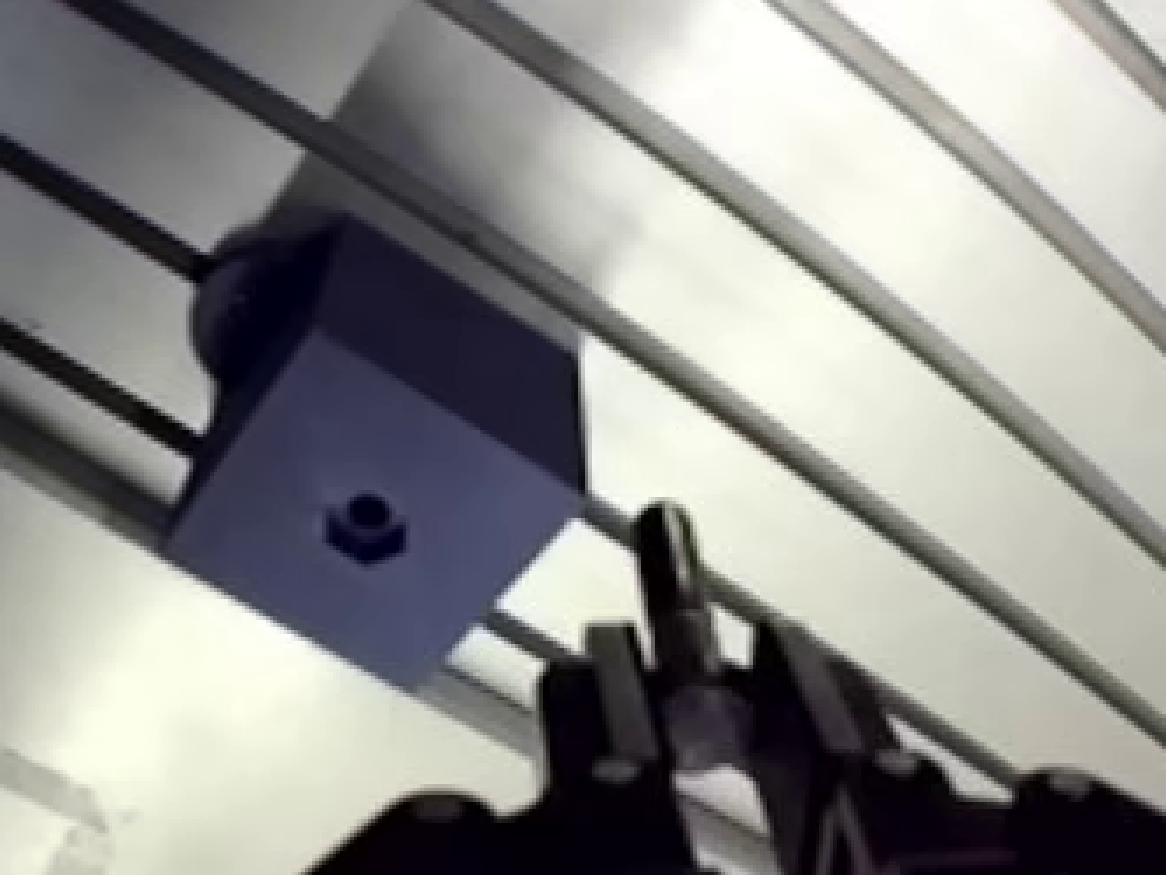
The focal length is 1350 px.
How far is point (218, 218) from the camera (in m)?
0.342
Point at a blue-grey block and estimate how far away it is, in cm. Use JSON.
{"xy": [390, 474], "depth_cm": 30.3}
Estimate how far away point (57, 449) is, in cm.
38.8
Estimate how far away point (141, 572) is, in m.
0.396
